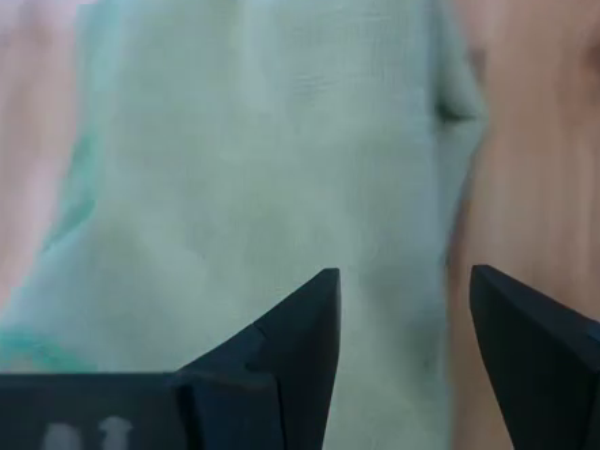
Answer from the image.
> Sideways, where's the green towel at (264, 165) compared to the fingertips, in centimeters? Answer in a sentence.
To line the gripper up with the green towel at (264, 165), it needs to move 4.6cm to the left.
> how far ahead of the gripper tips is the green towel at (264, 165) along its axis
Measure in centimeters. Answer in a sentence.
The approach-axis offset between the TCP and the green towel at (264, 165) is 6.1cm.
